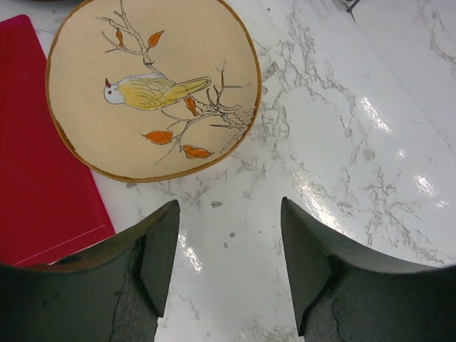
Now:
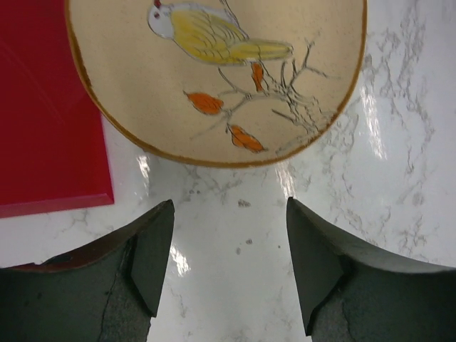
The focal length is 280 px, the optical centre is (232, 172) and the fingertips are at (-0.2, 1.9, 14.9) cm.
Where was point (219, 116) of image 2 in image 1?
[172, 142]
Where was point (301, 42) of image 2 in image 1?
[214, 72]
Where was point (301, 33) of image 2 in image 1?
[213, 66]
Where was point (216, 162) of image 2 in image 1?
[176, 173]
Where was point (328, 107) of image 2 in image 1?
[249, 107]
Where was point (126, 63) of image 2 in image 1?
[97, 129]
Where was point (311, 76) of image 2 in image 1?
[230, 91]
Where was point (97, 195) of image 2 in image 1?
[98, 227]
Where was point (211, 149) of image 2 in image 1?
[171, 167]
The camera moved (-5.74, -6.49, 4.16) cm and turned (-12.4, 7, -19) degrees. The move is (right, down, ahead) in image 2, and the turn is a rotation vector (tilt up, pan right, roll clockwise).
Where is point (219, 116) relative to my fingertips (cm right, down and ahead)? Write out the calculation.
Same point in image 1: (172, 142)
Lens distortion: small
With the camera's turn undone = (172, 142) rotated by (12.4, -7, 19) degrees = (156, 51)
Disparity in y = 51 - 116 = -65 px
Pixels from centre = 51 - 172 = -121 px
Depth = (focal length * move down - pixels from centre * move ahead) / disparity = (280 * (-6.49) - (-121) * 4.16) / (-65) = (-1817.2 - (-503.36)) / (-65) = -1313.84 / (-65) = 20.2 cm
Right of the camera = (x - centre x) * depth / focal length = (219 - 232) * 20.2 / 280 = -0.9 cm
Down from the camera = (y - centre y) * depth / focal length = (116 - 172) * 20.2 / 280 = -4.0 cm
Offset = (right, down, depth) - fingertips = (-0.9, -4.0, 20.2) - (-0.2, 1.9, 14.9) = (-0.7, -5.9, 5.3) cm
Between the fingers? no
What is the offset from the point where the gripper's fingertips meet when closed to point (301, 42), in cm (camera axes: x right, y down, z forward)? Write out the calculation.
Same point in image 1: (214, 72)
Lens distortion: small
With the camera's turn undone = (214, 72) rotated by (12.4, -7, 19) degrees = (224, -10)
Disparity in x = 224 - 301 = -77 px
Pixels from centre = 224 - 232 = -8 px
Depth = (focal length * move right - pixels from centre * move ahead) / disparity = (280 * (-5.74) - (-8) * 4.16) / (-77) = (-1607.2 - (-33.28)) / (-77) = -1573.92 / (-77) = 20.4 cm
Right of the camera = (x - centre x) * depth / focal length = (301 - 232) * 20.4 / 280 = 5.0 cm
Down from the camera = (y - centre y) * depth / focal length = (42 - 172) * 20.4 / 280 = -9.5 cm
Offset = (right, down, depth) - fingertips = (5.0, -9.5, 20.4) - (-0.2, 1.9, 14.9) = (5.2, -11.4, 5.5) cm
Between the fingers? no
